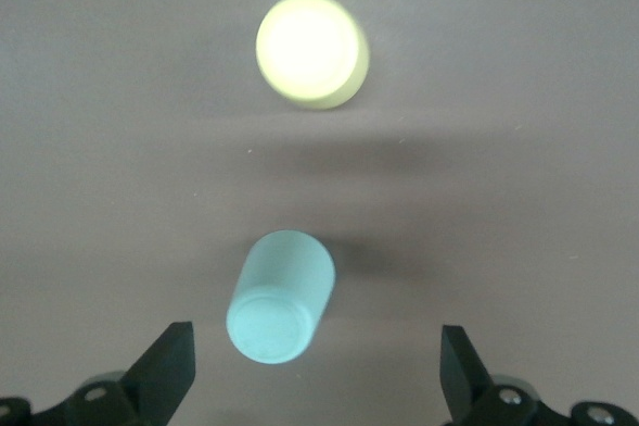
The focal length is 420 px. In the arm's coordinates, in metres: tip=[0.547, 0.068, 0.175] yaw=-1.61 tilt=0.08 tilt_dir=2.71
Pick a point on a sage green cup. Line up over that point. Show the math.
Sage green cup: pixel (280, 295)
Going straight down, the gripper lands at: (341, 214)
Offset right in the image ≈ -0.036 m
Offset up in the image ≈ -0.030 m
Image right, in the arm's axes = (cos(yaw), sin(yaw)) = (cos(-1.61), sin(-1.61)) = (-0.039, -0.999)
Image up, in the arm's axes = (-sin(yaw), cos(yaw)) = (0.999, -0.039)
Move = offset right × image right + offset up × image up = -0.036 × (-0.039, -0.999) + (-0.030) × (0.999, -0.039) = (-0.029, 0.037) m
Goal = tip + move = (0.547, 0.068) + (-0.029, 0.037) = (0.518, 0.105) m
Length of the move = √((-0.029)² + 0.037²) = 0.047 m
Lined up before moving (within 0.02 m)? 0.047 ≥ 0.02, so no
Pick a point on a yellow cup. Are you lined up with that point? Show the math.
Yellow cup: pixel (310, 50)
Going straight down, the gripper lands at: (341, 214)
Offset right in the image ≈ -0.012 m
Offset up in the image ≈ 0.117 m
Image right, in the arm's axes = (cos(yaw), sin(yaw)) = (cos(-1.61), sin(-1.61)) = (-0.039, -0.999)
Image up, in the arm's axes = (-sin(yaw), cos(yaw)) = (0.999, -0.039)
Move = offset right × image right + offset up × image up = -0.012 × (-0.039, -0.999) + 0.117 × (0.999, -0.039) = (0.117, 0.007) m
Goal = tip + move = (0.547, 0.068) + (0.117, 0.007) = (0.664, 0.075) m
Length of the move = √(0.117² + 0.007²) = 0.117 m
Lined up (within 0.02 m)? 0.117 ≥ 0.02, so no
